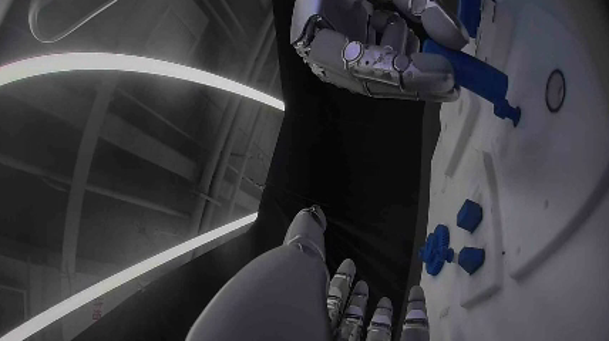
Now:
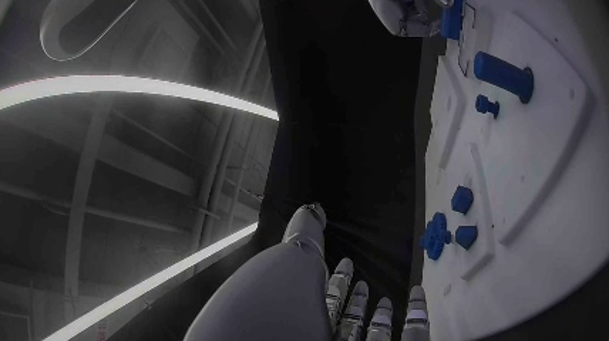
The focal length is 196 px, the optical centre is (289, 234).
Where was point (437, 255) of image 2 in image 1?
[436, 271]
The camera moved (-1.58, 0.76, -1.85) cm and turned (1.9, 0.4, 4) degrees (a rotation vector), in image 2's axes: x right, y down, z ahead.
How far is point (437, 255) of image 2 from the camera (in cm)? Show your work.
In image 1: (436, 271)
Lens distortion: too large to triangulate
Depth by eye ≈ 20.3 cm
